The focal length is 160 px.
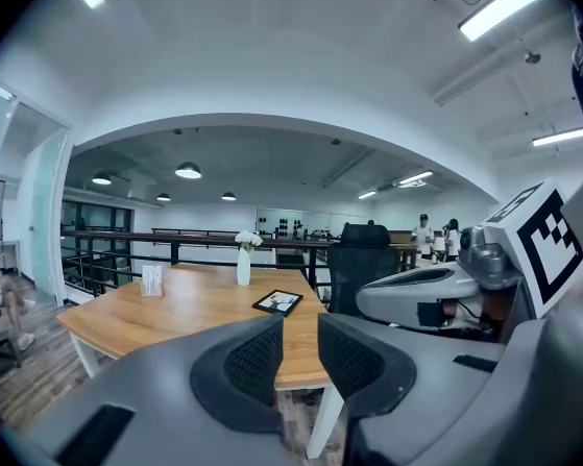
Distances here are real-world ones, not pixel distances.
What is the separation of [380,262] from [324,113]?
1558 millimetres

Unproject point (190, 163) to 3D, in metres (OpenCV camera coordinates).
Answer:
(-2.068, -1.435, 2.808)

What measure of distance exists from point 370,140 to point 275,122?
3.565 ft

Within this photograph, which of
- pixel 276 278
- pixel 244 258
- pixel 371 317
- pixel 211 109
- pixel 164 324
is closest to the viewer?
pixel 371 317

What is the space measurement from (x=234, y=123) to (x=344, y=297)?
1.940 metres

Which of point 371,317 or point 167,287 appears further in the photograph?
point 167,287

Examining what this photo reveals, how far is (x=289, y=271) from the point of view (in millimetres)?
1253

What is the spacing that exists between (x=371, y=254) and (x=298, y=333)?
2.663 feet

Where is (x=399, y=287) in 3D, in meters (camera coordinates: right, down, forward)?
(0.089, 0.044, 0.109)

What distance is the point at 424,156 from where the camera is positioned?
1.619 m

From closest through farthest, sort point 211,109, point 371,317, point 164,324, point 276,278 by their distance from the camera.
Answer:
1. point 371,317
2. point 164,324
3. point 276,278
4. point 211,109

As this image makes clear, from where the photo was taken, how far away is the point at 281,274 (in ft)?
3.754

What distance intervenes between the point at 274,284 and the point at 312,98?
72.81 inches

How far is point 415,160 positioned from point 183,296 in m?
2.822

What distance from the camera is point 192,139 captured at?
319.2 centimetres

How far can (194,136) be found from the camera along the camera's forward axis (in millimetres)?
3091

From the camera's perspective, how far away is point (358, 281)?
100.3 centimetres

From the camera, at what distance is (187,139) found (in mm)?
3161

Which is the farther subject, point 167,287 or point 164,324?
point 167,287

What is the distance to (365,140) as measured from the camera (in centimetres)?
159.1

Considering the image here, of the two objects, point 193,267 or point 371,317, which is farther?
point 193,267

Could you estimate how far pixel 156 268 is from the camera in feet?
1.942

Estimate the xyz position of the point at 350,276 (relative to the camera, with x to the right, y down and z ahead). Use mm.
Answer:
(411, 304, 1022)
